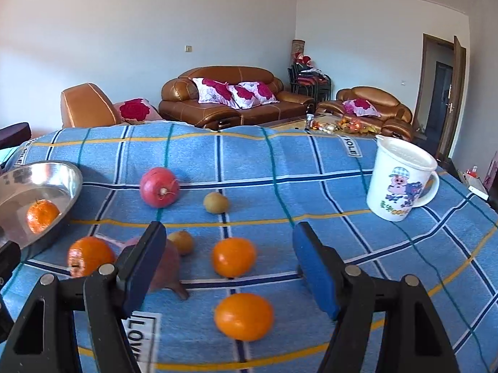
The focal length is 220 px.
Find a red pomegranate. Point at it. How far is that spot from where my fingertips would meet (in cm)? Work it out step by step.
Where the fingertips would meet: pixel (230, 227), depth ~ 12.9 cm
Red pomegranate: pixel (158, 187), depth ~ 24.8 cm
Ahead = object depth - fingertip depth = 24.8 - 12.9 = 11.9 cm
Right of the fingertips ~ -8.2 cm
Down from the fingertips ~ -1.2 cm
Distance = sqrt(ahead**2 + right**2 + down**2) = sqrt(11.9**2 + (-8.2)**2 + (-1.2)**2) = 14.5 cm
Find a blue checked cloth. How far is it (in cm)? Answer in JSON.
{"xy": [298, 164], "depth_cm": 32.3}
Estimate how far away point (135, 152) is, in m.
0.320
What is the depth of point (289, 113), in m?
2.820
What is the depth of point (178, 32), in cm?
235.4
